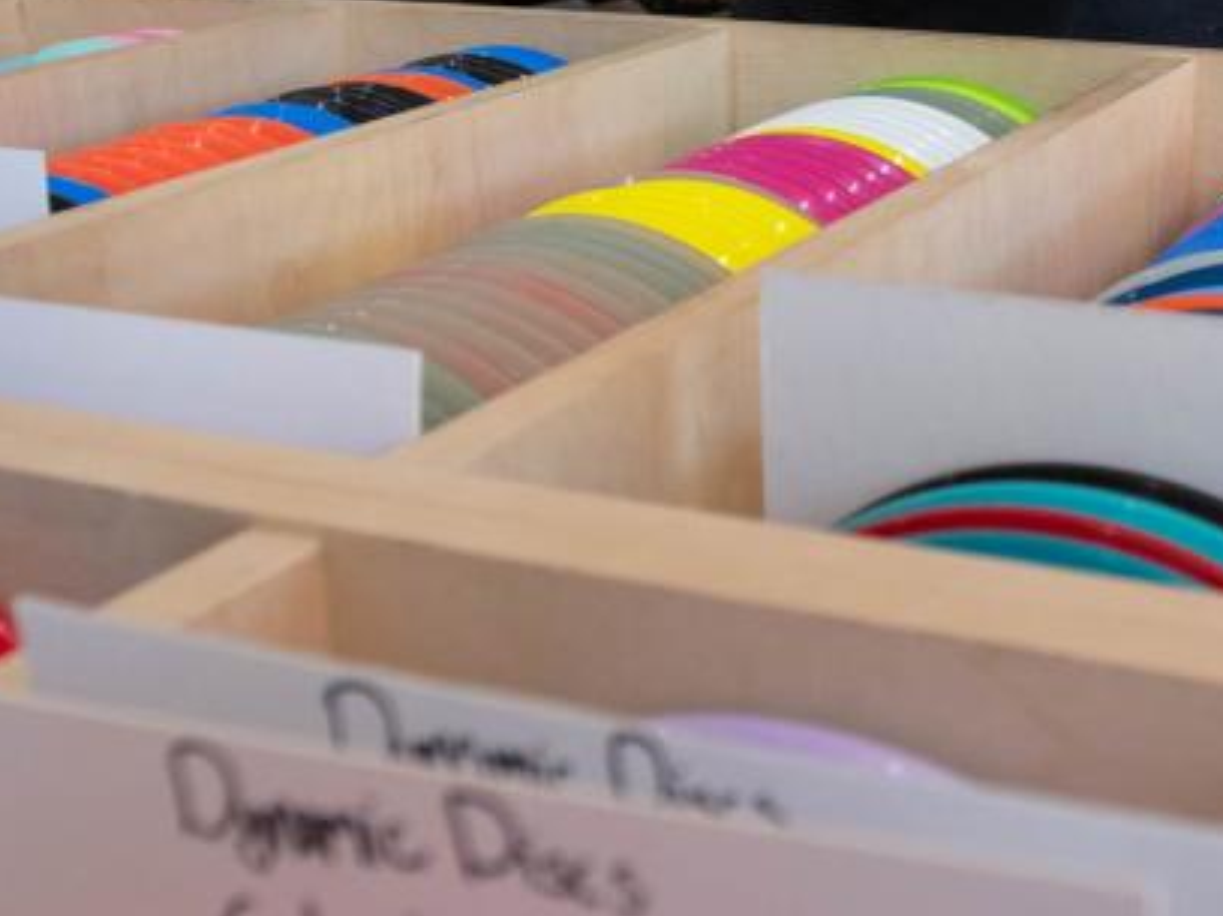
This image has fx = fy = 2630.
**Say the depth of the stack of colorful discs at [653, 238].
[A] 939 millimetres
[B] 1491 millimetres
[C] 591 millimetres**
A

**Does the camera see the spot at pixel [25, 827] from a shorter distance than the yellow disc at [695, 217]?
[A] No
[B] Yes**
B

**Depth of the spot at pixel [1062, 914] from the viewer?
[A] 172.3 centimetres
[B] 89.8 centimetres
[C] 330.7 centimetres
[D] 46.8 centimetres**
D

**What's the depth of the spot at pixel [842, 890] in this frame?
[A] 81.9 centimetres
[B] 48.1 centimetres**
B

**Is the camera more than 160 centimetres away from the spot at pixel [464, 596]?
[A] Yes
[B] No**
B

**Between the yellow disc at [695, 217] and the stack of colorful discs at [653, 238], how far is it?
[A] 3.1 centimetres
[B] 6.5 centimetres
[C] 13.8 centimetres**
A

